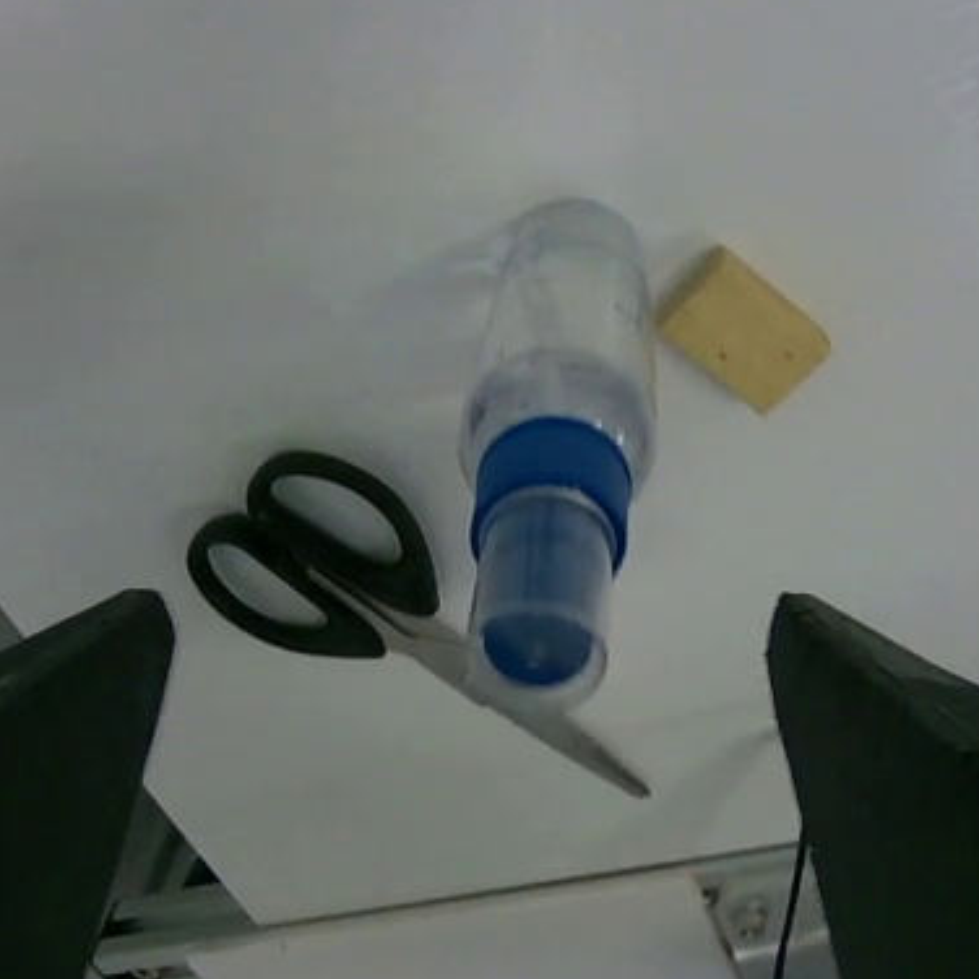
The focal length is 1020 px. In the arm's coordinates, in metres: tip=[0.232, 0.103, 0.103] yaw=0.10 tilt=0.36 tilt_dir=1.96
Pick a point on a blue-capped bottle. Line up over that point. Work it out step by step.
Blue-capped bottle: at (558, 420)
Where the gripper would land: (526, 344)
Offset right in the picture ≈ 0.012 m
Offset up in the picture ≈ 0.028 m, after correcting for the viewing angle (in raw pixels, the point is below the landing spot)
Picture right, in the arm's axes = (cos(yaw), sin(yaw)) = (cos(0.10), sin(0.10)) = (0.995, 0.100)
Picture up, in the arm's axes = (-sin(yaw), cos(yaw)) = (-0.100, 0.995)
Move = offset right × picture right + offset up × picture up = 0.012 × (0.995, 0.100) + 0.028 × (-0.100, 0.995) = (0.009, 0.029) m
Target = tip + move = (0.232, 0.103) + (0.009, 0.029) = (0.241, 0.132) m
Distance to move = √(0.009² + 0.029²) = 0.030 m
Lined up to begin with (within 0.02 m)? 0.030 ≥ 0.02, so no
